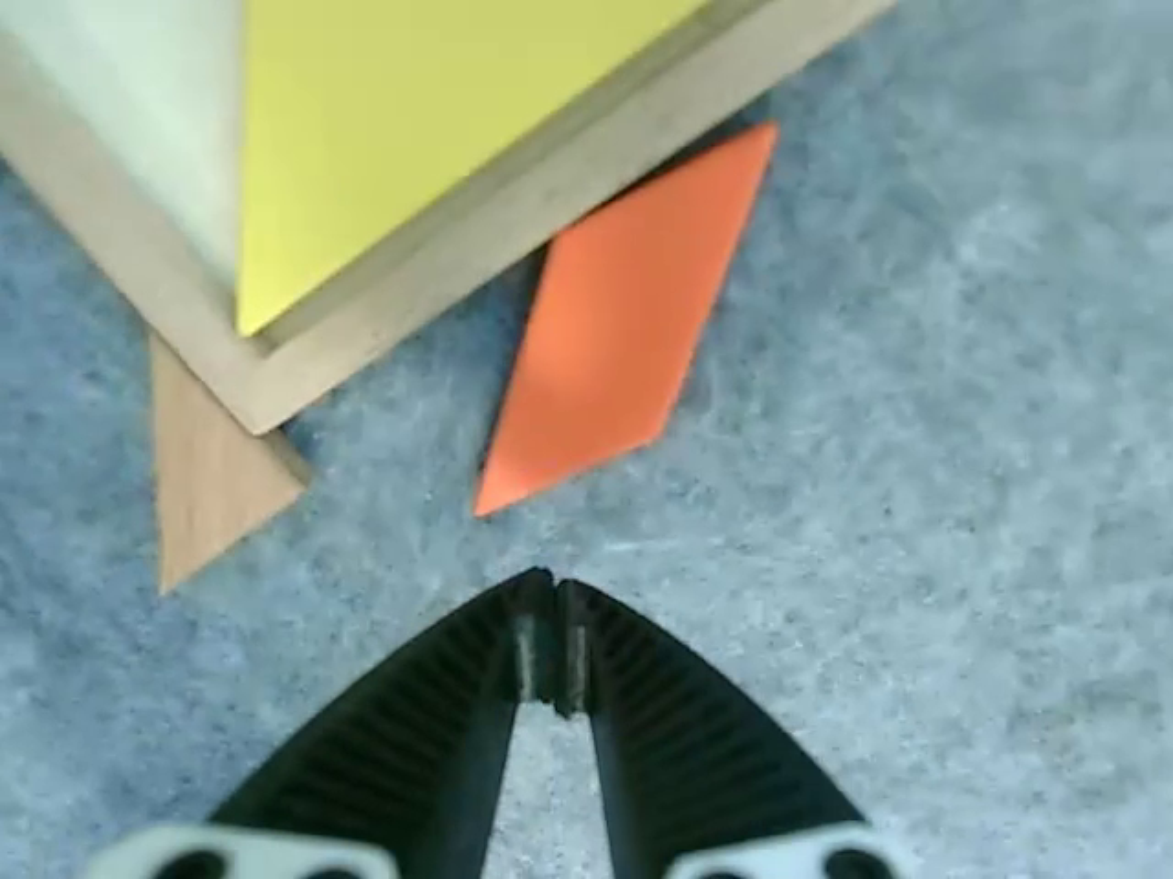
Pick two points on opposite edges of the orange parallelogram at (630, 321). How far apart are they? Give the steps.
True size ≈ 2.5 cm
Edge pixels: (538, 285), (695, 346)
Apparent size = √((695 − 538)² + (346 − 285)²) = 168 px
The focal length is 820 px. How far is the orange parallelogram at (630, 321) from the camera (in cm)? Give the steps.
Depth = focal length × true size ÷ apparent size = 820 × 2.5 ÷ 168 = 12.2 cm
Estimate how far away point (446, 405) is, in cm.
13.8
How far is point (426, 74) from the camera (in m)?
0.109
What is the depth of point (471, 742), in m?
0.091
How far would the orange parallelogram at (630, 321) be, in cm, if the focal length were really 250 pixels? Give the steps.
Depth = focal length × true size ÷ apparent size = 250 × 2.5 ÷ 168 = 3.7 cm
